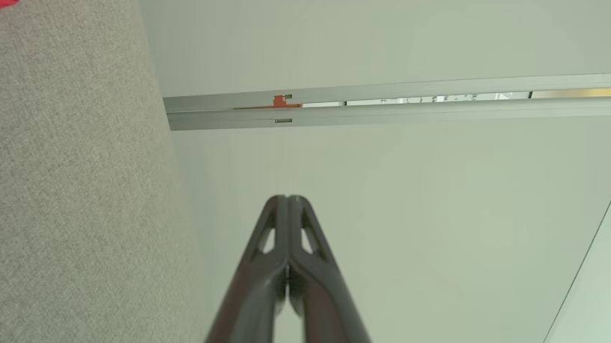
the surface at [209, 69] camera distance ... 68 cm
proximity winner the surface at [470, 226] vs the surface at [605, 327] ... the surface at [470, 226]
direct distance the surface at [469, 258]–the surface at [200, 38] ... 79 cm
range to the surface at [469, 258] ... 91 cm
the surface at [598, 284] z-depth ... 95 cm
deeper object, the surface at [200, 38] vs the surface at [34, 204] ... the surface at [200, 38]
